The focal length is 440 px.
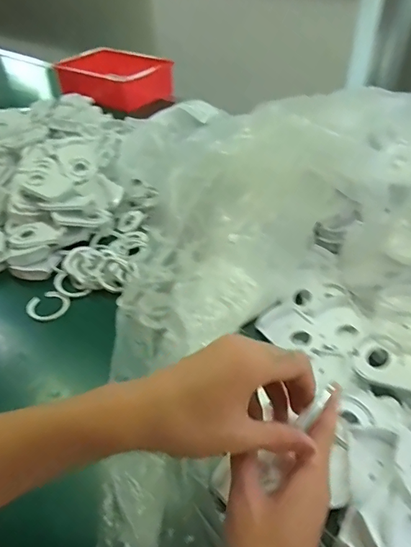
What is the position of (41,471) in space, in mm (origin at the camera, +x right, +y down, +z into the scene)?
(-110, 132, 291)

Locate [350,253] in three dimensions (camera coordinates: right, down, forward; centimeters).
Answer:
(18.8, -2.5, 56.6)

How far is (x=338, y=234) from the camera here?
65.3 cm

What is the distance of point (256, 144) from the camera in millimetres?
567

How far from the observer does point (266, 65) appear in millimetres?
2153

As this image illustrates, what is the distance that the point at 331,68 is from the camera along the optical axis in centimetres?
219.2

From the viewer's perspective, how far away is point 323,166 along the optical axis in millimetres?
558

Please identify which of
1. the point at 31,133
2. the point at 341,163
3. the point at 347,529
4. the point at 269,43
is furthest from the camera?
the point at 269,43

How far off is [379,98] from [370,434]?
49.3 centimetres

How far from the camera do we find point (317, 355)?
0.492m

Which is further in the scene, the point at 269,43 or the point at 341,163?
the point at 269,43

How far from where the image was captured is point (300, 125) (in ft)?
1.853

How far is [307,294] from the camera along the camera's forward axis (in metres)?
0.567

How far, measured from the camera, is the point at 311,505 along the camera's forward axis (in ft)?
0.931

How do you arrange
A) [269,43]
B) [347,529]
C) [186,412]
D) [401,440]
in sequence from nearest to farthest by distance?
[186,412], [347,529], [401,440], [269,43]

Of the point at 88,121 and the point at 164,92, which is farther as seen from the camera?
the point at 164,92

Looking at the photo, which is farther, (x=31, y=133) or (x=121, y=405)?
(x=31, y=133)

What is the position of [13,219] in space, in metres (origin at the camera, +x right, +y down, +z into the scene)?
(-0.306, -0.087, 0.695)

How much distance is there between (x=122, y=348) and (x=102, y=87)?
108.5cm

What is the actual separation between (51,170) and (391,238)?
53.2cm

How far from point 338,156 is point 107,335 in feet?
1.224

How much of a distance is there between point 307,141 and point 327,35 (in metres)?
1.865

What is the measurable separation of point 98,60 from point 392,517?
1428mm
